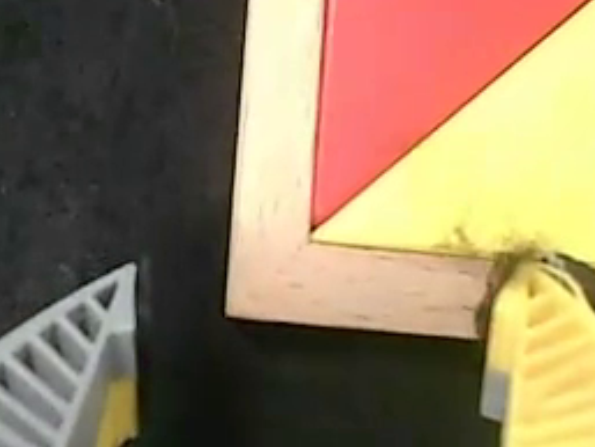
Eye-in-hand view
<question>I'd like to know the distance between the spot at pixel <214, 316> and the spot at pixel <436, 336>.
a. 50 mm b. 16 mm c. 29 mm</question>
<answer>c.</answer>
<question>Taking 91 mm as the threshold, is the spot at pixel <401, 258> beyond it from the camera?
a. Yes b. No</question>
<answer>a.</answer>
<question>Compute the norm of the vector from the spot at pixel <265, 165> to the spot at pixel <299, 68>. (Unit: mm)</question>
<answer>14 mm.</answer>
<question>Is distance camera to the spot at pixel <214, 316> smaller than 100 mm?
a. No b. Yes</question>
<answer>a.</answer>
<question>If you stretched a string from the spot at pixel <401, 258> straight to the spot at pixel <3, 251>, how long would it be?
a. 110 mm b. 52 mm</question>
<answer>b.</answer>
<question>How far away from the viewer does the spot at pixel <267, 265> sit?
a. 257 mm b. 136 mm</question>
<answer>b.</answer>
<question>Determine whether the spot at pixel <299, 68> is positioned at a distance of less than 70 mm from the camera.
a. No b. Yes</question>
<answer>a.</answer>
